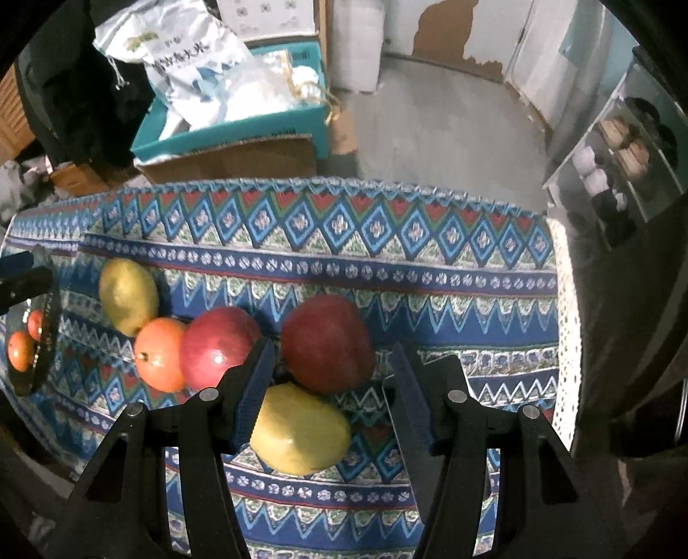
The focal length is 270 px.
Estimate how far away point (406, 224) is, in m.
0.23
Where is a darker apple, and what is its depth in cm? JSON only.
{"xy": [327, 344], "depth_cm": 16.3}
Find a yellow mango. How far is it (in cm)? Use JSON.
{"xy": [301, 430], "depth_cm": 15.1}
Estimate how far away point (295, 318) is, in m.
0.18
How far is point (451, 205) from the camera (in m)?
0.24
